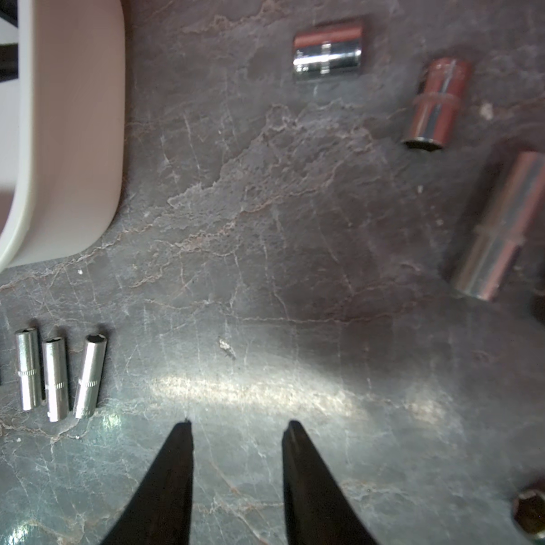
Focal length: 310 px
**Question:** am I lined up on the thin socket at (94, 350) to within 4.7 cm
**Answer:** no

**Question:** Which way must you shift to be aligned with the upright-lying socket at (55, 345): left or right?
**Answer:** left

**Question:** Estimate depth: the thin socket at (94, 350). In centimetres, please.
**Answer:** approximately 17.2 cm

**Question:** Please estimate how far the upright-lying socket at (55, 345) lies ahead of the gripper tips along its pointing axis. In centimetres, please.
**Answer:** approximately 8.1 cm

